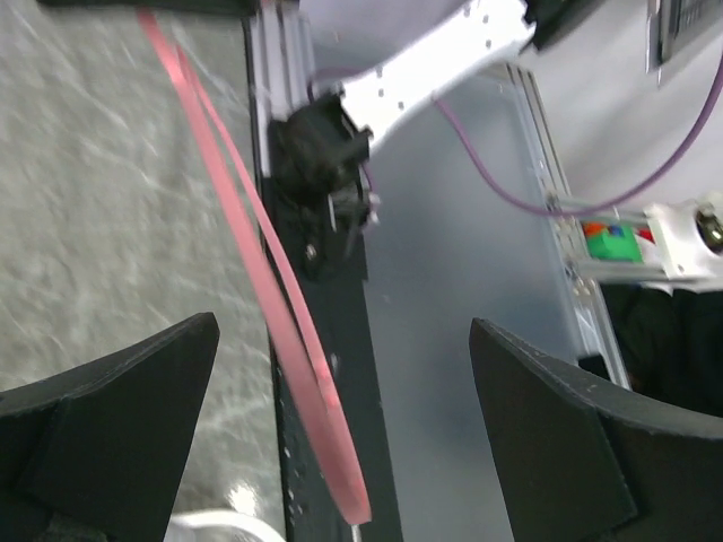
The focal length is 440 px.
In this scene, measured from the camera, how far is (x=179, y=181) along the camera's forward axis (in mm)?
485

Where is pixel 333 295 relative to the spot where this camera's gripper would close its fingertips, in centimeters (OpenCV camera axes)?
(-2.5, 0.7, 37.1)

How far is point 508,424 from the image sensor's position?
109 millimetres

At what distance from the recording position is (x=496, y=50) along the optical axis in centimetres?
41.2

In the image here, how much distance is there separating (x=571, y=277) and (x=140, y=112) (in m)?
0.673

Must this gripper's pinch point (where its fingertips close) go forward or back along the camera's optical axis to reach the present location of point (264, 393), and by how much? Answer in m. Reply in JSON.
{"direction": "forward", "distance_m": 0.303}

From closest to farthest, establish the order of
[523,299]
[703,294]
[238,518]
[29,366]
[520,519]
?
[520,519], [238,518], [29,366], [523,299], [703,294]

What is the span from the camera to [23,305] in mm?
382

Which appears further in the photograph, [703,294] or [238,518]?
[703,294]

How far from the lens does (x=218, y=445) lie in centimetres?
41.7

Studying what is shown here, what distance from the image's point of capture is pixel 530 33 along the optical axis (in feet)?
1.350

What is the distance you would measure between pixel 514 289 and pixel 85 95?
0.605m

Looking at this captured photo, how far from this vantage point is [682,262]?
2.707 ft

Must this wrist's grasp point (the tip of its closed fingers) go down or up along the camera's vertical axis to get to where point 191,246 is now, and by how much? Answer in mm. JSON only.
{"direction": "up", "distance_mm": 46}

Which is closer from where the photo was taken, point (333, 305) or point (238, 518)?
point (238, 518)

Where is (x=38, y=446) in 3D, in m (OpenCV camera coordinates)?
(-0.050, 0.027, 0.068)

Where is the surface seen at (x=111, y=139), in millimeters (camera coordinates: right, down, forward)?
(-264, -143, 466)

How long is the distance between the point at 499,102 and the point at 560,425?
2.762 ft

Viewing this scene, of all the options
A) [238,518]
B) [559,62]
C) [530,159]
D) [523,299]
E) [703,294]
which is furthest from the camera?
[559,62]

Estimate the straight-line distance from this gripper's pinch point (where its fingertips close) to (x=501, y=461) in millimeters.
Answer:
63

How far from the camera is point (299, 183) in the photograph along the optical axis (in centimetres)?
48.9

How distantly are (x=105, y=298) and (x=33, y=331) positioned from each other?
62 millimetres

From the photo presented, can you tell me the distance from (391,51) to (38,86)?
497 millimetres

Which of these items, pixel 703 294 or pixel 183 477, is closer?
pixel 183 477

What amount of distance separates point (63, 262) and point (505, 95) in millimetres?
769

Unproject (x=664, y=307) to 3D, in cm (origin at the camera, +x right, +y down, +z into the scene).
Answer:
(62.4, 6.9, 89.5)

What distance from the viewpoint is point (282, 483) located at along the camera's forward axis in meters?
0.435
